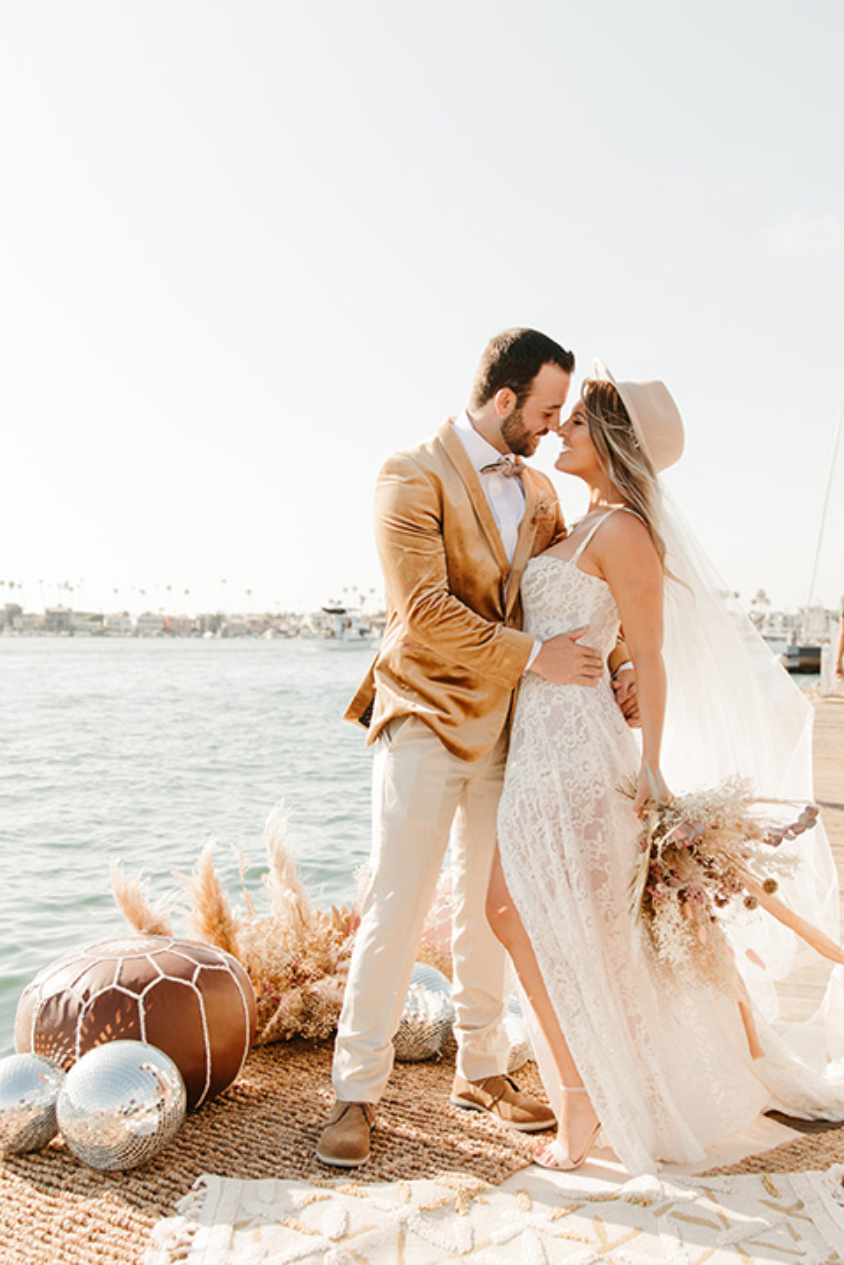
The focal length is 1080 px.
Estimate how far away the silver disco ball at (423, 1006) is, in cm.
362.7
